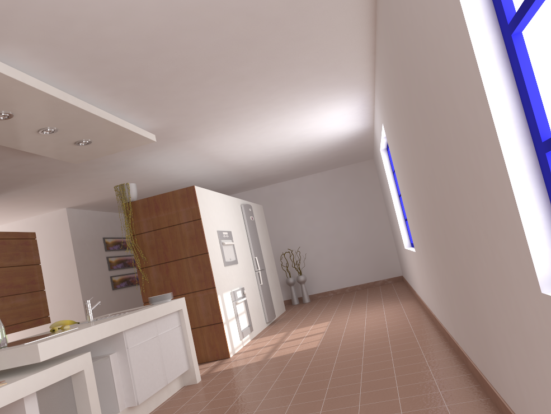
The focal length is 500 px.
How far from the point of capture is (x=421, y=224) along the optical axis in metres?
3.99

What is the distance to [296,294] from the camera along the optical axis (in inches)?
390

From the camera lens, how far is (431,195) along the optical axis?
3.04m

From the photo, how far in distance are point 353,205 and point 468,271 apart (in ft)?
25.3

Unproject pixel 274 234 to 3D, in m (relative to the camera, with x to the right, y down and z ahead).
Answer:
(-0.02, 0.57, 10.35)

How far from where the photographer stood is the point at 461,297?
2.83m

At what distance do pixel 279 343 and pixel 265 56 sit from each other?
339 centimetres

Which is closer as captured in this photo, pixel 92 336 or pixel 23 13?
pixel 23 13

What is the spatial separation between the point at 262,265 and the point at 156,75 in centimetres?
460

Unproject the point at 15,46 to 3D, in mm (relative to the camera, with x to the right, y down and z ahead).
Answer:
(-1520, -937, 2900)

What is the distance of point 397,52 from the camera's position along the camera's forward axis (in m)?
2.97

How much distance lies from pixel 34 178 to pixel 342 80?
3720mm

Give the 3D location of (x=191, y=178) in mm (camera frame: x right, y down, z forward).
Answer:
(-1340, -447, 7922)

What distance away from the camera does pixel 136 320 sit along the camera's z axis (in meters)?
3.80

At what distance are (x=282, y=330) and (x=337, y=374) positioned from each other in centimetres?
303

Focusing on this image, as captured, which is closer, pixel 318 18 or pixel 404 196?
pixel 318 18

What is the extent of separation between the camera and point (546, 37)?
1.39 meters

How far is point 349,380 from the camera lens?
3.58 m

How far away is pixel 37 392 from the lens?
279 cm

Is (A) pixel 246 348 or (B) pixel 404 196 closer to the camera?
(B) pixel 404 196

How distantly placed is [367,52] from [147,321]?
2879mm

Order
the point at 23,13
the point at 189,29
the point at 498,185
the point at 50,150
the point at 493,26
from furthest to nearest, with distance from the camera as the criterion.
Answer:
the point at 50,150 → the point at 189,29 → the point at 23,13 → the point at 498,185 → the point at 493,26

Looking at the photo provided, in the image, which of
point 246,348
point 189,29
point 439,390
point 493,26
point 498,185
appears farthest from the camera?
point 246,348
